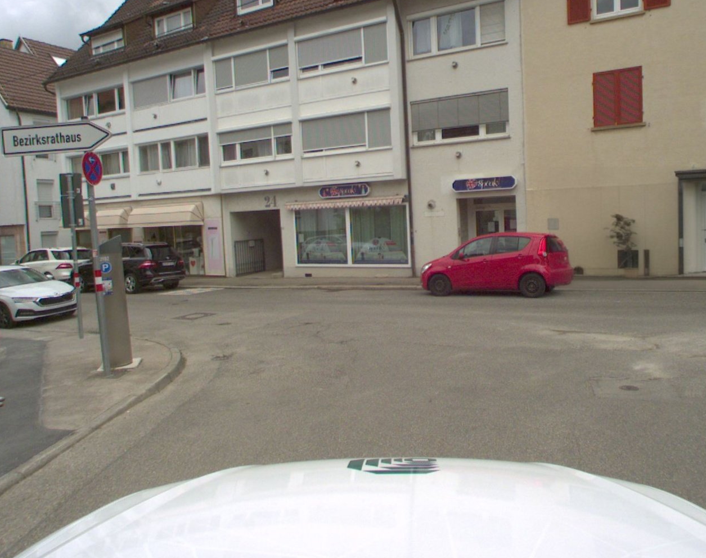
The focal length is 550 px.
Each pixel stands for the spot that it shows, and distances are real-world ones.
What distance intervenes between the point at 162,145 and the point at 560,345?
2059 cm

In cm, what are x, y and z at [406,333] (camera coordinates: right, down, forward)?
(93, 91, 930)

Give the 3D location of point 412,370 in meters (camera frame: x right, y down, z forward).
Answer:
(0.77, 1.12, 6.87)

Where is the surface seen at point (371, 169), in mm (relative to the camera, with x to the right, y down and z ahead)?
(669, -3659, 18264)

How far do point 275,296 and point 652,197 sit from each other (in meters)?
11.0

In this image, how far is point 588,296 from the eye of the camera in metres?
12.4

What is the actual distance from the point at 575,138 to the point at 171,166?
53.7ft

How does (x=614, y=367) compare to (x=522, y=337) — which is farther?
(x=522, y=337)

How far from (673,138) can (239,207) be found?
15.3 meters

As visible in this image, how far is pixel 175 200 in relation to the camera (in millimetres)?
23525

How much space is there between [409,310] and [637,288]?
598 cm

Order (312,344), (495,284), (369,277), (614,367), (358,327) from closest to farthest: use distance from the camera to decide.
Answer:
1. (614,367)
2. (312,344)
3. (358,327)
4. (495,284)
5. (369,277)

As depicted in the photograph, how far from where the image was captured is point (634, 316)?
369 inches

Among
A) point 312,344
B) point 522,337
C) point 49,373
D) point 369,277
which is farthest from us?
point 369,277

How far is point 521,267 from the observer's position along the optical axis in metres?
12.8

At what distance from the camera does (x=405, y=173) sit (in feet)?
58.6

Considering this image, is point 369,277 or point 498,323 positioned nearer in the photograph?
point 498,323

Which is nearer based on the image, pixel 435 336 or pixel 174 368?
pixel 174 368

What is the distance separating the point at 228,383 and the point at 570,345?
474 cm

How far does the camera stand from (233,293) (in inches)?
699

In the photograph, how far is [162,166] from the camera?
23.8 m

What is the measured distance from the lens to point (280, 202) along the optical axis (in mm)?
20796

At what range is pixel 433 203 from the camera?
17619mm
